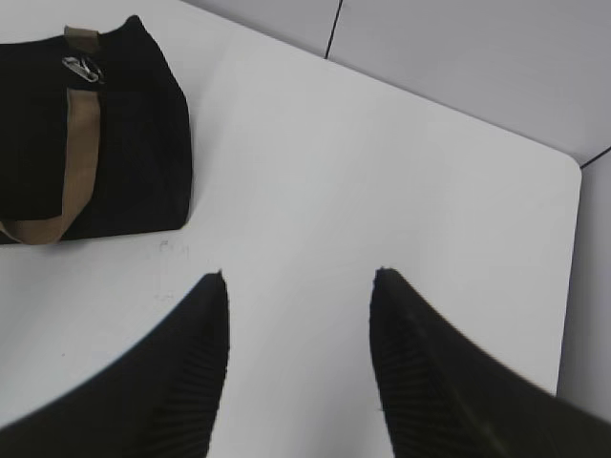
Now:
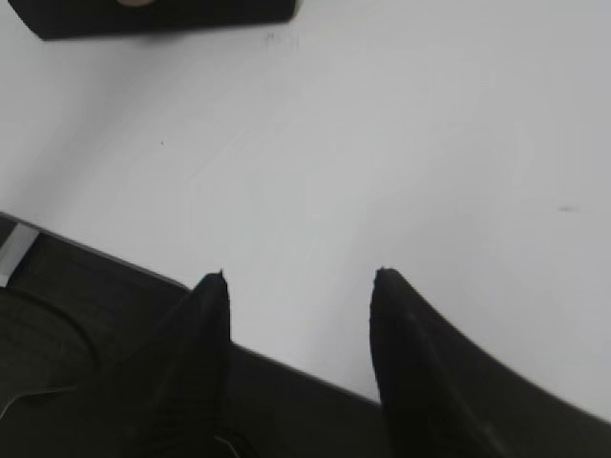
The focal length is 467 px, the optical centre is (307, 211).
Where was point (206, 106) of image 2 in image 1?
[102, 319]
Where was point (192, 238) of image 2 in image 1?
hidden
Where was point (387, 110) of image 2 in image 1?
[255, 320]
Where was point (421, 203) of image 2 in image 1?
[274, 410]
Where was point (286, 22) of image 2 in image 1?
[179, 229]
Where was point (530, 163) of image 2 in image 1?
[360, 370]
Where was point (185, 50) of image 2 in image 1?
[85, 259]
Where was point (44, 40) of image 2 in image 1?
out of view
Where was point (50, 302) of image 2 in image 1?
out of view
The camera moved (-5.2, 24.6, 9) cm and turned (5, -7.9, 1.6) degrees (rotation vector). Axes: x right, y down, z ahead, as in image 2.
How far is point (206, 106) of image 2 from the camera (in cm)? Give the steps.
In image 1: (102, 319)
Lens distortion: small
Corrected for the turn = (102, 319) rotated by (-5, 7.9, -1.6) degrees = (174, 361)
Parallax in y = 361 - 106 = 255 px
Pixels from centre = 361 - 211 = 150 px
Depth = (focal length · move down - pixels from centre · move ahead) / parallax = (467 · 24.6 - 150 · 9) / 255 = (11488.2 - 1350) / 255 = 10138.2 / 255 = 39.8 cm
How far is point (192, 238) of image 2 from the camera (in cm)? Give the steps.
In image 1: hidden, so can't triangulate
Estimated depth ≈ 35.1 cm
